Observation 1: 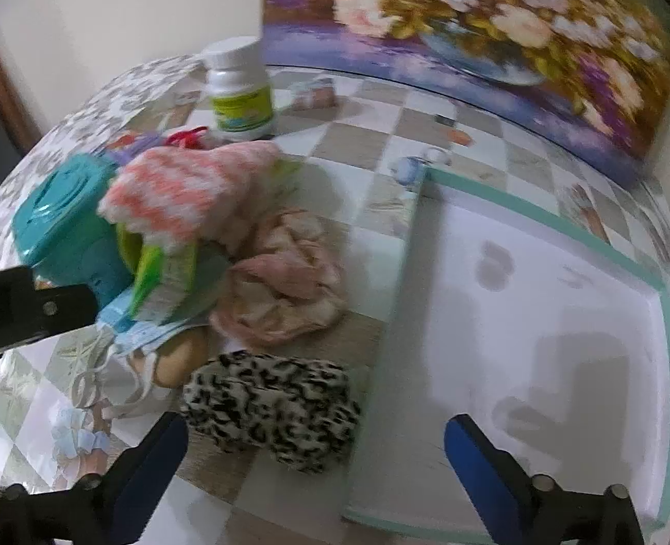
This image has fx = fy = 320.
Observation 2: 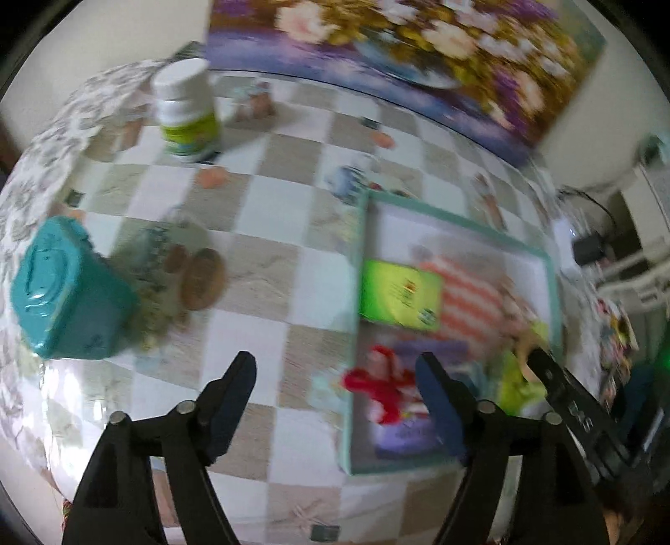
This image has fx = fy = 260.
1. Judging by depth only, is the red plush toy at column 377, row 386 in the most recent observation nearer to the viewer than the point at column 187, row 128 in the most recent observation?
Yes.
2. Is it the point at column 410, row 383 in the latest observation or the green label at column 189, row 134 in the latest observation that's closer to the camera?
The point at column 410, row 383 in the latest observation.
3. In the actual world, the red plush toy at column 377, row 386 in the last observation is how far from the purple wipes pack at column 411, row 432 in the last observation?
70 millimetres.
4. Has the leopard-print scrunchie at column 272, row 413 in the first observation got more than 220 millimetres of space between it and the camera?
No.
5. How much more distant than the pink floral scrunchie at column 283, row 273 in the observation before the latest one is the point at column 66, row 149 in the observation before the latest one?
158 millimetres.
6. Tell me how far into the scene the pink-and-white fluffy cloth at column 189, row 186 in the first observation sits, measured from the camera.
146 millimetres.
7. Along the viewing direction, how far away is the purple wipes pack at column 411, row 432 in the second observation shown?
174 millimetres.
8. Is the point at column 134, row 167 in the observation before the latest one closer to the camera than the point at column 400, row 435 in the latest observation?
Yes.
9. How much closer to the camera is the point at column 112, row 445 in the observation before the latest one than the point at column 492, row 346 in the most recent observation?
46 millimetres.
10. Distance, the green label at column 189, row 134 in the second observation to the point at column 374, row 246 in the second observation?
206 millimetres.
